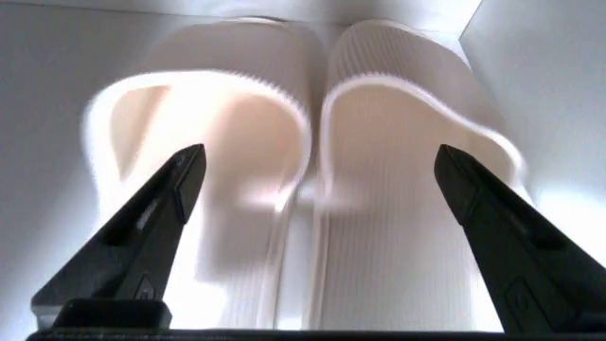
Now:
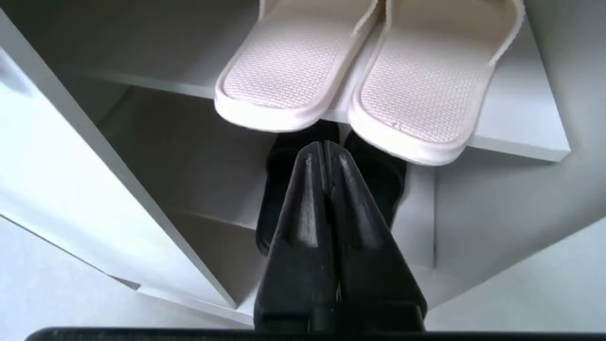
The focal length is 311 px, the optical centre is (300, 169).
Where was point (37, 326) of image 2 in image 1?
out of view
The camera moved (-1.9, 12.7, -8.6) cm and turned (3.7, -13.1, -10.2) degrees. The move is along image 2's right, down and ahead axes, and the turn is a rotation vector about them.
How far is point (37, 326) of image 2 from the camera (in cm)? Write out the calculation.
Match in image 1: out of view, so can't triangulate
Estimated depth: about 65.4 cm
